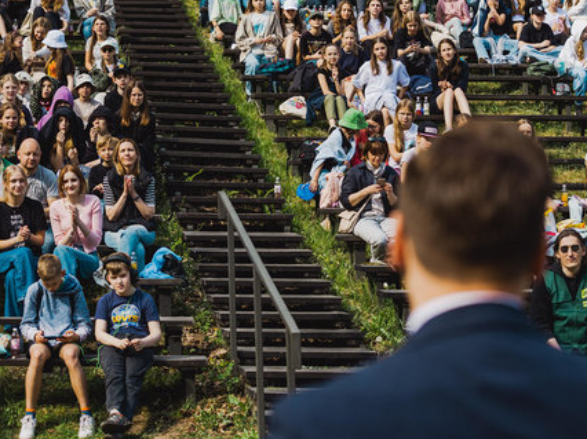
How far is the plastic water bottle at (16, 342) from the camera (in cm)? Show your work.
Opposite edges: (14, 326), (17, 358)
Actual size ≈ 23.1 cm
Size in pixels = sqrt((17 - 14)^2 + (358 - 326)^2) = 32 px
Focal length ≈ 1280 px
Depth = focal length * actual size / size in pixels = 1280 * 23.1 / 32 = 924.0 cm
